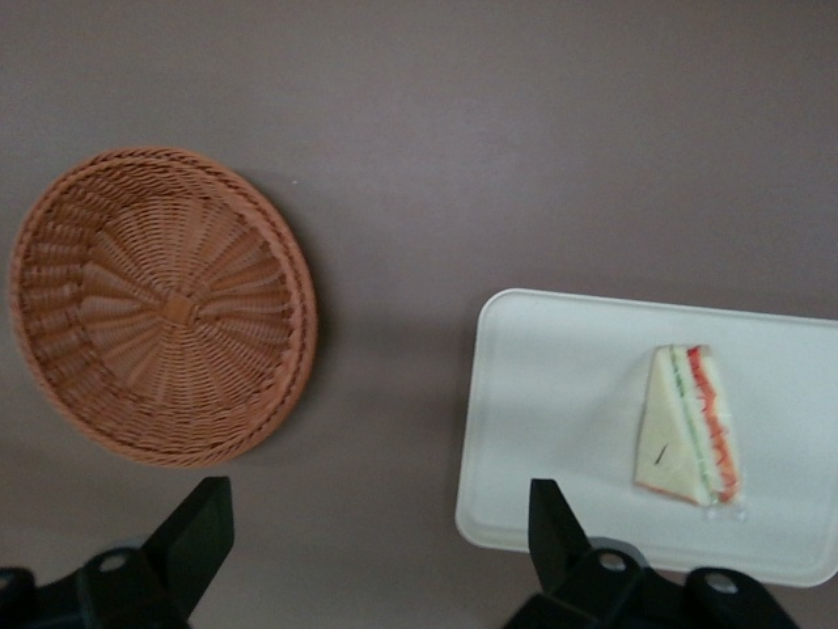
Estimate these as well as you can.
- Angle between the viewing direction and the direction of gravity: 10 degrees
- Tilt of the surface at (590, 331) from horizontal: 1 degree
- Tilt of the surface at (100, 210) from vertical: 32 degrees
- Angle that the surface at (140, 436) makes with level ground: 54 degrees
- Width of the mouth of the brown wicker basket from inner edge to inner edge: 27.3 cm
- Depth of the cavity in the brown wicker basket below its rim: 4.5 cm
